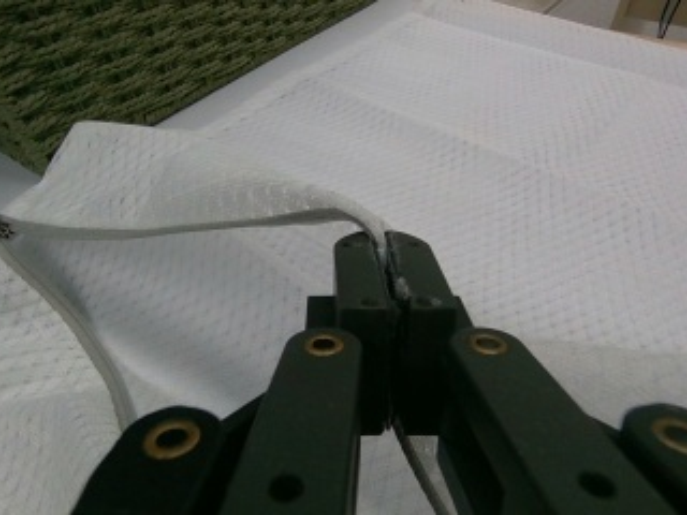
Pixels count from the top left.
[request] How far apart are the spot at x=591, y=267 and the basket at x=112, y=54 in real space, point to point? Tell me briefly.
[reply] Approximately 270 mm.
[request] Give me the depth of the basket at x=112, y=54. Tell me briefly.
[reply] The basket at x=112, y=54 sits about 260 mm away.
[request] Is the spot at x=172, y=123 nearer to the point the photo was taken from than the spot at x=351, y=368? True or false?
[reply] False
